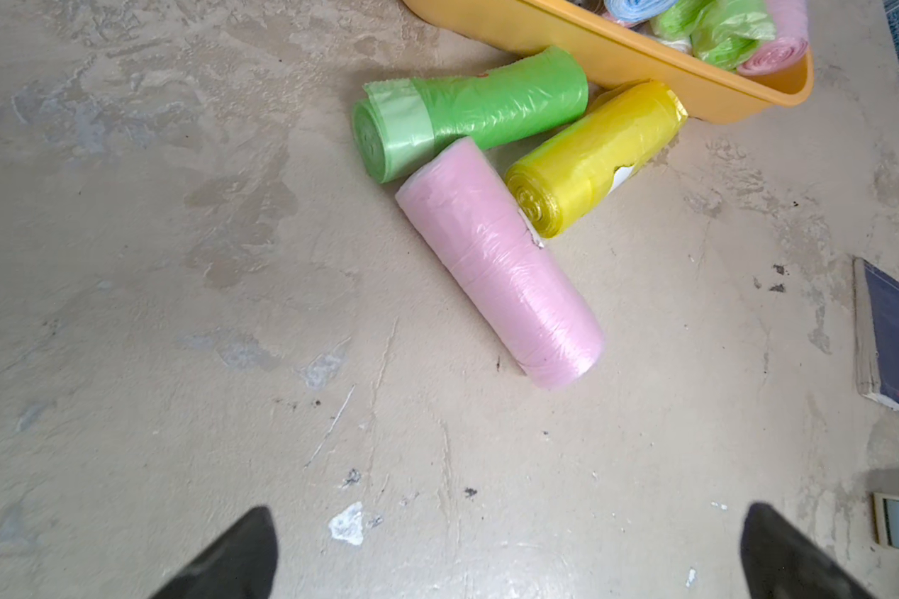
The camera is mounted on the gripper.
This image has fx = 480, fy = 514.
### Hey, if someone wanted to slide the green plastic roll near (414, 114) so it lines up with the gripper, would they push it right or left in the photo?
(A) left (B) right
(B)

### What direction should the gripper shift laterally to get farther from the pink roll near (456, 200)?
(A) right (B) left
(A)

